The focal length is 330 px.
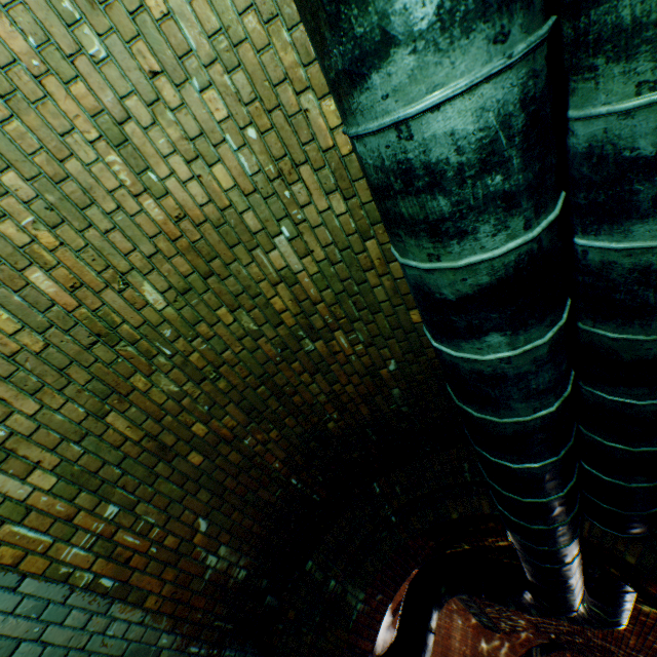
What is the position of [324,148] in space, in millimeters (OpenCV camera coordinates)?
(-21, -1066, 1943)

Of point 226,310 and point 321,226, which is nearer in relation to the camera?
point 321,226

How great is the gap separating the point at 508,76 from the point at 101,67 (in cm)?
192

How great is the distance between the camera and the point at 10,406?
1.85 metres

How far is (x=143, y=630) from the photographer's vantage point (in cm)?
239

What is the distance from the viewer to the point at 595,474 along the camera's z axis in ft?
8.04

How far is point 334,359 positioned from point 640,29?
2.48 metres

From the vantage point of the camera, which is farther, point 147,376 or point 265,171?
point 147,376

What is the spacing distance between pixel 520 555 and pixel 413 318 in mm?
2817

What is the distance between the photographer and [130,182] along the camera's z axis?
75.2 inches

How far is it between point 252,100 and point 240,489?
301cm

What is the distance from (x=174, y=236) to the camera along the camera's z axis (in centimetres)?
211

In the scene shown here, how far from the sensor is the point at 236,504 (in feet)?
9.87

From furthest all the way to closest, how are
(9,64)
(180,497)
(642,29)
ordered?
(180,497) > (9,64) > (642,29)

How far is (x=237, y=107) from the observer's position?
71.8 inches

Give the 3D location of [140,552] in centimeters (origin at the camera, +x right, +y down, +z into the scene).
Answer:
(-137, 163, 239)

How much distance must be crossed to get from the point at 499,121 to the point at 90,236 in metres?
2.13

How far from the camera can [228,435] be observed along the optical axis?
283 cm

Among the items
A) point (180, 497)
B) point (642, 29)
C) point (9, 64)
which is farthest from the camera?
point (180, 497)

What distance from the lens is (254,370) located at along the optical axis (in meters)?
2.75

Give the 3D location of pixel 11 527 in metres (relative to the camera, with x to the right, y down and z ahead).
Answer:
(-1.79, 1.12, 1.86)

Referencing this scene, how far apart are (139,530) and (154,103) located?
9.13 feet

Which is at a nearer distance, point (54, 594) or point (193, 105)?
point (193, 105)
